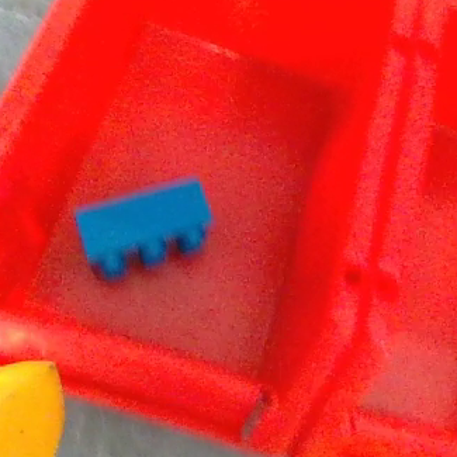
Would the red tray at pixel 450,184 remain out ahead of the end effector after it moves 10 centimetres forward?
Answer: yes
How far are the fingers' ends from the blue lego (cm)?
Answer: Estimated at 12.1 centimetres.
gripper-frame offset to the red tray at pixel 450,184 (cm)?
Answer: You'd move 9.0 centimetres right, 4.8 centimetres down and 17.8 centimetres forward.
